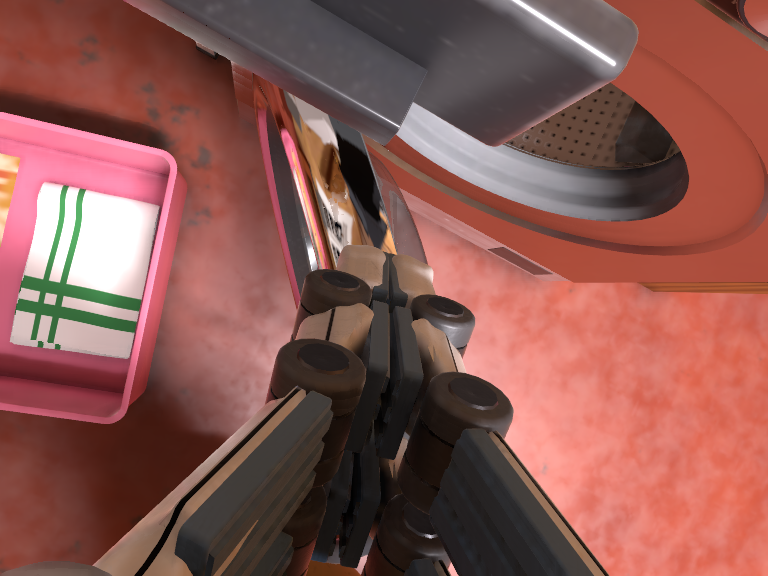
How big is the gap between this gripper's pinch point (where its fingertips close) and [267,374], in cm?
83.7

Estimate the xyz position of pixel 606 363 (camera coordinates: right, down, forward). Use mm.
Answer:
(420, 143, 1085)

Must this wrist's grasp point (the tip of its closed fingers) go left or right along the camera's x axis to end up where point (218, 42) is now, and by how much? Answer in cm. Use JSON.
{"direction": "left", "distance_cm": 5.5}

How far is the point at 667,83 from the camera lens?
1.223ft

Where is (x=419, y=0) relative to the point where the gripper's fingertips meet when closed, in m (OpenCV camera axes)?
(0.016, -0.105, 0.026)

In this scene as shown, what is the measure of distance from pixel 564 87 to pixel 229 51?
0.120m

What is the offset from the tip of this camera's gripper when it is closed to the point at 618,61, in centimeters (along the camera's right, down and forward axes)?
(7.2, -8.3, 1.8)

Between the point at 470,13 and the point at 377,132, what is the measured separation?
6.3 centimetres

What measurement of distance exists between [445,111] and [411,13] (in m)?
0.061

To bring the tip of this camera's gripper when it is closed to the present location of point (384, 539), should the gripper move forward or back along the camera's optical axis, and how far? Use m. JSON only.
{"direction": "back", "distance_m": 0.044}

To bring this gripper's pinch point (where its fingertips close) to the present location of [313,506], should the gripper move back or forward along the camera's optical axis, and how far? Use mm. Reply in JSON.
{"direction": "back", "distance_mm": 46}

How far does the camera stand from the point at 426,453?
0.094 meters

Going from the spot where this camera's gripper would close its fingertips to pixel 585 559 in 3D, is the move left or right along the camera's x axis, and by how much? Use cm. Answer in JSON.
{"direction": "right", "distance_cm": 2.9}

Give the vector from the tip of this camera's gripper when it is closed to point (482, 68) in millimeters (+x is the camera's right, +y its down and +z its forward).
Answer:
(38, -92, 47)

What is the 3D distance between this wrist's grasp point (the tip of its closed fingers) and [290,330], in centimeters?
82.9

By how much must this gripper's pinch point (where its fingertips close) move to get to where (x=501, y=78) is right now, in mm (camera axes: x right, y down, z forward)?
(45, -89, 47)

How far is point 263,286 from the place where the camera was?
3.121 feet

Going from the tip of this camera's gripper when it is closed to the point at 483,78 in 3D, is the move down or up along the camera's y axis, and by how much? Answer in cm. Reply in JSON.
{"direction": "up", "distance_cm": 9.1}

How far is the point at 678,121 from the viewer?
408 millimetres

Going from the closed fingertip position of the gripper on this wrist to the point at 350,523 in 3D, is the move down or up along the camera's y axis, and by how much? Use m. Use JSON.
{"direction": "down", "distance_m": 0.028}
